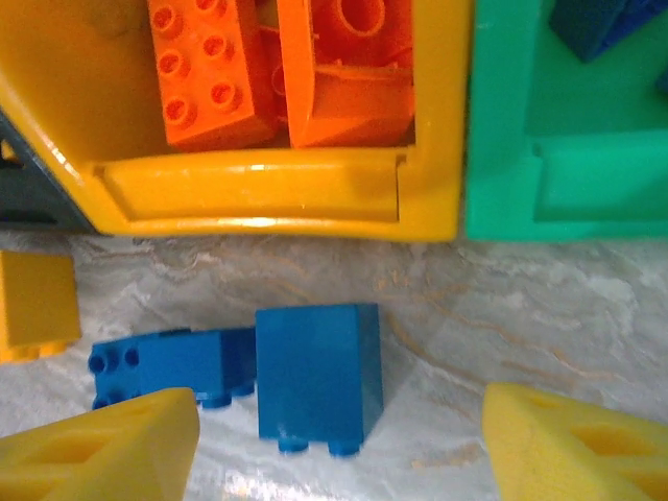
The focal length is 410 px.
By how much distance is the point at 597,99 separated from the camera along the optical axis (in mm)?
127

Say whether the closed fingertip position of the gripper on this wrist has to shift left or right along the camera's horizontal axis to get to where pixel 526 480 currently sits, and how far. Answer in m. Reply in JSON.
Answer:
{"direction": "right", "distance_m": 0.034}

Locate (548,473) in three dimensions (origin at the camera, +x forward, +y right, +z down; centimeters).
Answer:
(6.6, 3.5, 3.7)

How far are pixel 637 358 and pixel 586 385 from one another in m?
0.016

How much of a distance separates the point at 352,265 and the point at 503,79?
85 millimetres

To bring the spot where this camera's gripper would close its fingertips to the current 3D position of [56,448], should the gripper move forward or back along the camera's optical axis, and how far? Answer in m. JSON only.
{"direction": "back", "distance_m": 0.024}

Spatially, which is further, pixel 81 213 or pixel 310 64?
pixel 81 213

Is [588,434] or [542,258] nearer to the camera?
[588,434]

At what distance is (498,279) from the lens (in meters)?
0.133

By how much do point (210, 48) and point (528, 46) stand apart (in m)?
0.096

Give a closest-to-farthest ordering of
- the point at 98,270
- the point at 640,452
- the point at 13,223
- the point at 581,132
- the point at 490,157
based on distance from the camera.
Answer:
the point at 640,452 < the point at 490,157 < the point at 581,132 < the point at 13,223 < the point at 98,270

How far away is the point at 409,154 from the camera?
96mm

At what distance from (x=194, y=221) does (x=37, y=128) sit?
49 millimetres

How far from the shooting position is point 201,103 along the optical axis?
126mm

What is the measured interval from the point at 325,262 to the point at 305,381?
0.048 metres

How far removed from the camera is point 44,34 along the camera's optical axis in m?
0.111

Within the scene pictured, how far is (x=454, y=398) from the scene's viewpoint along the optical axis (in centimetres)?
13.4

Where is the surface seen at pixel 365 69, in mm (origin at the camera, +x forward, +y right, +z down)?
(98, 7, -44)

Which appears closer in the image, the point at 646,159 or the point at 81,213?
the point at 646,159

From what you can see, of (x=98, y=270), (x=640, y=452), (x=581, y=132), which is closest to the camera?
(x=640, y=452)

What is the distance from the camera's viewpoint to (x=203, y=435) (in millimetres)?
159

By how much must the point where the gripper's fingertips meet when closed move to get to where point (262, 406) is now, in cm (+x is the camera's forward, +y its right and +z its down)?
(2.6, -2.2, 1.0)

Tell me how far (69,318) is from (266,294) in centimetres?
9.3

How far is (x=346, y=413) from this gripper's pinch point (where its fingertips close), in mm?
22

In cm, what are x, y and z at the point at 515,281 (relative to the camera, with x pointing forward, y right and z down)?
(13.2, 5.8, 1.0)

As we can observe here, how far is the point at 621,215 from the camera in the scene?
0.305ft

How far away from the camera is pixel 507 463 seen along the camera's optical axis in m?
0.082
